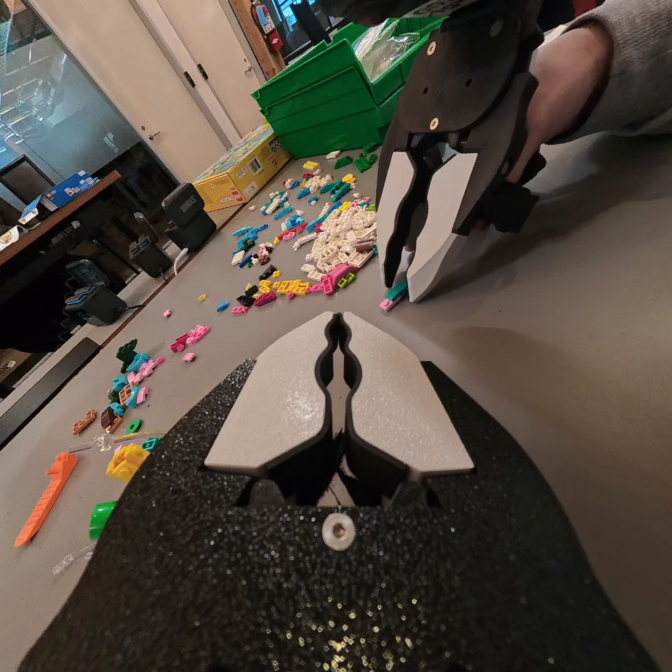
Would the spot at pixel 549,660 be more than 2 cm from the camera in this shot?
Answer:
yes
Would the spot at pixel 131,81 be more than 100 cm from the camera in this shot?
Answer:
yes
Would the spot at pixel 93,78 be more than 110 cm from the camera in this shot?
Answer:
yes
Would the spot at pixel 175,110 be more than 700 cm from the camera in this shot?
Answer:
no
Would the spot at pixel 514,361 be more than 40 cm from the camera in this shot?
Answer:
no
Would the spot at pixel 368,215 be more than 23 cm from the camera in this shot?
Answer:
yes
